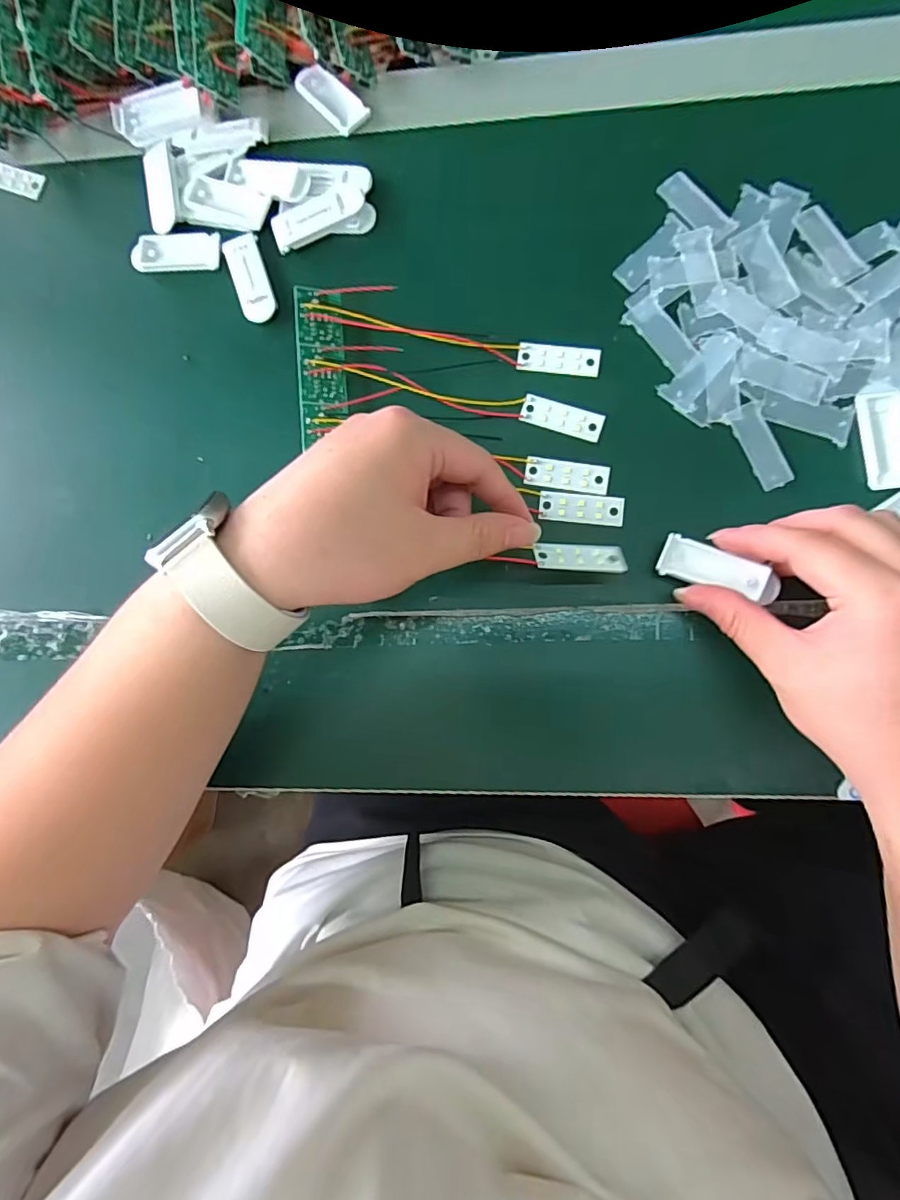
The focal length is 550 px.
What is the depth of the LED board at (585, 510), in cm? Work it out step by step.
Edges: (537, 505), (624, 513)
True size ≈ 4.8 cm
Size in pixels = √((624 - 537)² + (513 - 505)²) = 87 px
Distance = focal length · true size / size in pixels = 550 · 4.8 / 87 = 30.3 cm
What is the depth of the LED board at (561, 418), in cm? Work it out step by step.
Edges: (521, 407), (602, 430)
True size ≈ 4.8 cm
Size in pixels = √((602 - 521)² + (430 - 407)²) = 84 px
Distance = focal length · true size / size in pixels = 550 · 4.8 / 84 = 31.4 cm
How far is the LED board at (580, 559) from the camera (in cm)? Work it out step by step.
Edges: (533, 556), (625, 560)
True size ≈ 4.5 cm
Size in pixels = √((625 - 533)² + (560 - 556)²) = 92 px
Distance = focal length · true size / size in pixels = 550 · 4.5 / 92 = 26.9 cm
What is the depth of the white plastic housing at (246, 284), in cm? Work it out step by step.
Edges: (236, 236), (265, 323)
True size ≈ 5.6 cm
Size in pixels = √((265 - 236)² + (323 - 236)²) = 92 px
Distance = focal length · true size / size in pixels = 550 · 5.6 / 92 = 33.5 cm
